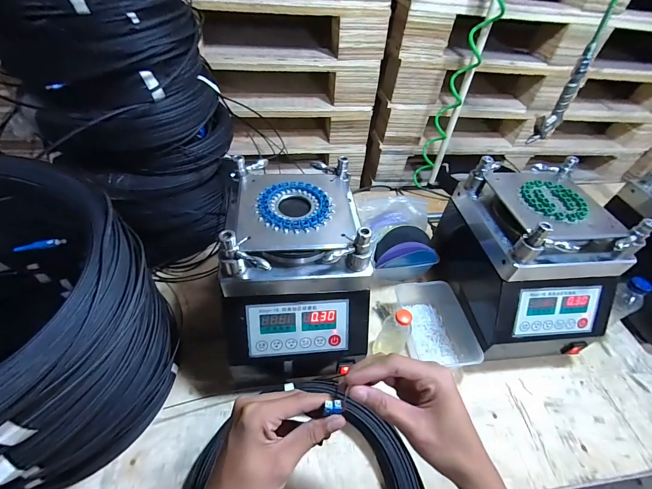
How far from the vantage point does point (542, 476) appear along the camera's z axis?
18.99 inches

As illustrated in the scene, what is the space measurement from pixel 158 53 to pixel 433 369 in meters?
0.610

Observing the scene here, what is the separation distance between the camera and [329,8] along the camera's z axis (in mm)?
718

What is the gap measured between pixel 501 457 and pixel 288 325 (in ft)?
1.364

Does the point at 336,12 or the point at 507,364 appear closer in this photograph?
the point at 507,364

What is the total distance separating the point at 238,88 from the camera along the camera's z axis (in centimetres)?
83.1

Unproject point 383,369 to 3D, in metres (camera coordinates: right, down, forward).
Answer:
(0.052, 0.113, 0.272)

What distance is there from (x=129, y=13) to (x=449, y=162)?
0.947m

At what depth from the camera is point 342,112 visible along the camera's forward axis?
889 mm

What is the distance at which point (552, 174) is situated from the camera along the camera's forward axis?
0.590 m

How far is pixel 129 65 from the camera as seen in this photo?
47.7 cm

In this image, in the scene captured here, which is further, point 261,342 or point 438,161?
point 438,161

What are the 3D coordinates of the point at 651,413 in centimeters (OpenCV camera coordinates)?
(60.9, 31.6, 56.2)

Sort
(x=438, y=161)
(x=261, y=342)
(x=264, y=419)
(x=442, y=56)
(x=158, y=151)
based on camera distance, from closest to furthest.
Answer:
1. (x=264, y=419)
2. (x=261, y=342)
3. (x=158, y=151)
4. (x=442, y=56)
5. (x=438, y=161)

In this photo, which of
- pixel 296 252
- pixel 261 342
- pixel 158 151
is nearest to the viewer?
pixel 296 252

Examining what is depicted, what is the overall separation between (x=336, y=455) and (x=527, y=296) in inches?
15.91

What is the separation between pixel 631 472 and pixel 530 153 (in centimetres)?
92.5

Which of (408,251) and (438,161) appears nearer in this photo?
(408,251)

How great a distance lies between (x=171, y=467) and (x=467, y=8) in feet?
3.708

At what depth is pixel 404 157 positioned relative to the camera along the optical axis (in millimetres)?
1018

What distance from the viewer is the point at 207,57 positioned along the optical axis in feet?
2.436

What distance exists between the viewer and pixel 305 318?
0.457 m

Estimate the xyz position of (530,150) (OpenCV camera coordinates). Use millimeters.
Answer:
(718, -331, 1057)
